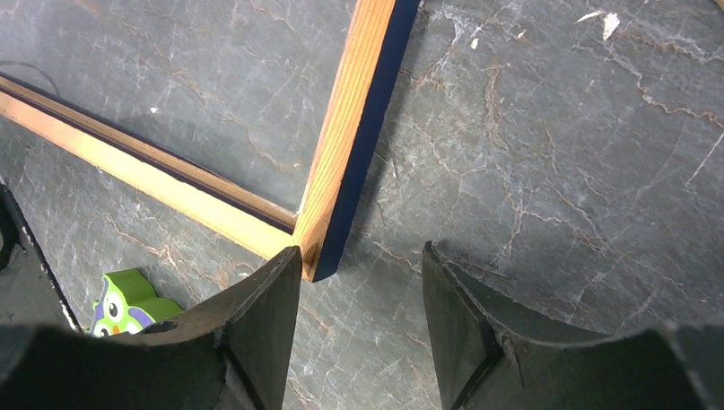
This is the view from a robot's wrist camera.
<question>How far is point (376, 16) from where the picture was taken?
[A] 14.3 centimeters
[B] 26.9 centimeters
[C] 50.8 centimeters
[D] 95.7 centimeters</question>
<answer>[A]</answer>
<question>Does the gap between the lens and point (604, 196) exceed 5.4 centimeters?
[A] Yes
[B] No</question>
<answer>[A]</answer>
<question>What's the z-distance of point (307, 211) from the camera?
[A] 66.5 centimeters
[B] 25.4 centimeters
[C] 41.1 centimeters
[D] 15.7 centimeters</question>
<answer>[D]</answer>
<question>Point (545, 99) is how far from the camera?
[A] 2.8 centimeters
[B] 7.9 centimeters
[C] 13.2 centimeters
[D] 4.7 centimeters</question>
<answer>[C]</answer>
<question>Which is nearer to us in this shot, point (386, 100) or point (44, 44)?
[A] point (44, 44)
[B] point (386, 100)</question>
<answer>[B]</answer>
